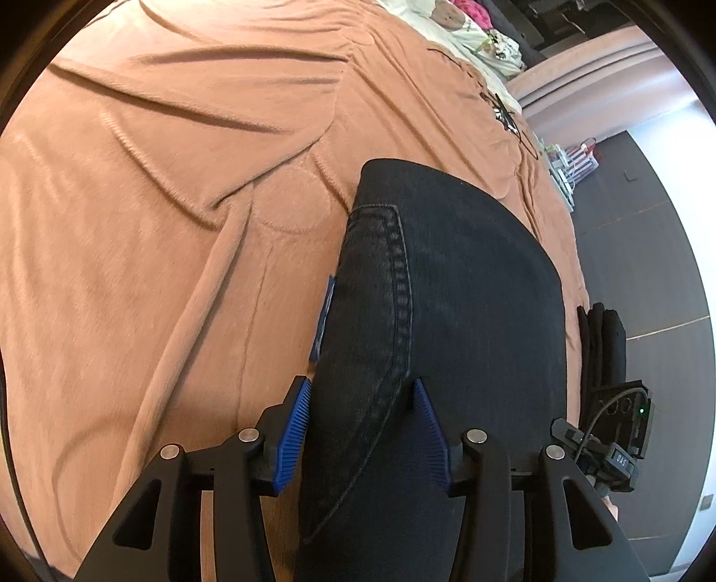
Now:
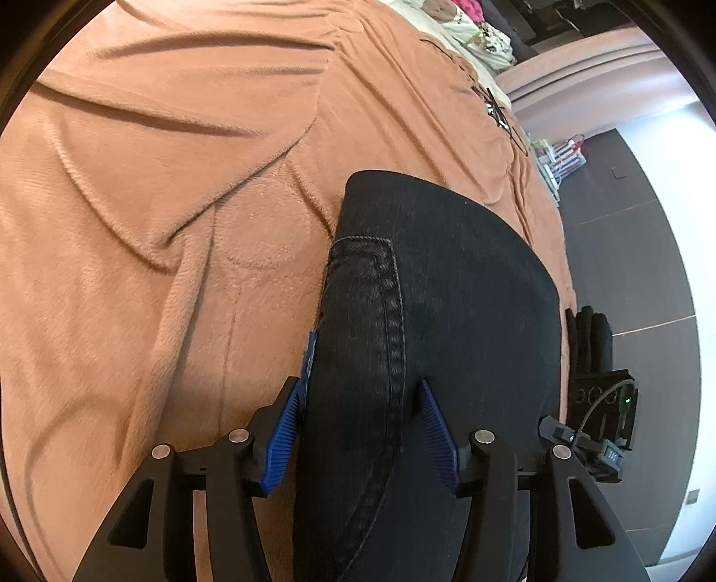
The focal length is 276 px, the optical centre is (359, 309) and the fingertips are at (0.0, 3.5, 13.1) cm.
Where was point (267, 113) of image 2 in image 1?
[292, 116]
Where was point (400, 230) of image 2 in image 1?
[405, 200]
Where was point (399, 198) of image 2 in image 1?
[404, 178]
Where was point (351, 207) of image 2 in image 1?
[365, 186]
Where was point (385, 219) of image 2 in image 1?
[393, 193]
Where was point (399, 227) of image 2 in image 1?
[404, 198]
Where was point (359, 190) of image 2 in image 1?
[371, 173]
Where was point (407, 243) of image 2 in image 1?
[411, 209]
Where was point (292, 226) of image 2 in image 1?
[315, 202]
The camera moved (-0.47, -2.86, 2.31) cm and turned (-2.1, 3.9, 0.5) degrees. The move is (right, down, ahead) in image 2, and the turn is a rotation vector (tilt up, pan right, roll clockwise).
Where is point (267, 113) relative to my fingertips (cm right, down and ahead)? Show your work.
Match in image 1: (292, 116)
Lens distortion: too large to triangulate
Depth ≈ 12.8 cm
Right of the camera ≈ -5.5 cm
Down from the camera ≈ -11.7 cm
From the fingertips = (right, down, depth) − fingertips = (-5.5, -11.7, 12.8) − (0.0, 3.5, 13.1) = (-5.5, -15.2, -0.3) cm
Would the fingertips close on that exact spot? no
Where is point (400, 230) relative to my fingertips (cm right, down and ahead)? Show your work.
Match in image 1: (405, 200)
Lens distortion: too large to triangulate
Depth ≈ 12.7 cm
Right of the camera = (x − centre x) × depth ÷ focal length = (400 − 359) × 12.7 ÷ 276 = 1.9 cm
Down from the camera = (y − centre y) × depth ÷ focal length = (230 − 309) × 12.7 ÷ 276 = -3.6 cm
From the fingertips = (right, down, depth) − fingertips = (1.9, -3.6, 12.7) − (0.0, 3.5, 13.1) = (1.9, -7.1, -0.4) cm
Would the fingertips close on that exact spot? no
